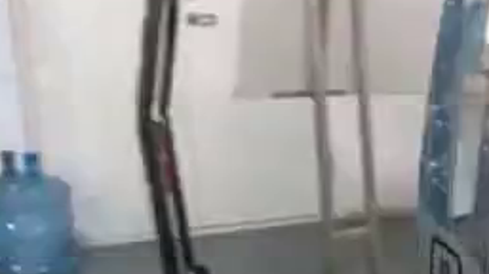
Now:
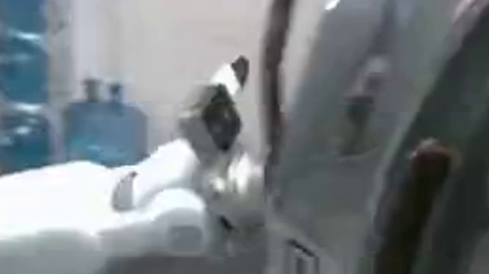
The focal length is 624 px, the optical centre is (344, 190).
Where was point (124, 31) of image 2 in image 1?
[42, 98]
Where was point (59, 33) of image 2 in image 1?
out of view
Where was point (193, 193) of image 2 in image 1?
out of view
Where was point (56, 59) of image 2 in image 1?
out of view
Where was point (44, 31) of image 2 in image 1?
out of view
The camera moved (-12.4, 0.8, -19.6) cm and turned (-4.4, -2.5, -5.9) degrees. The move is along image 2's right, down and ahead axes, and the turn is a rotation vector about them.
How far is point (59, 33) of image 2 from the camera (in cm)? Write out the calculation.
In image 1: out of view, so can't triangulate
Estimated depth ~ 287.1 cm
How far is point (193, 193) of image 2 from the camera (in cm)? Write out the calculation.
In image 1: out of view, so can't triangulate
Estimated depth ~ 43.6 cm
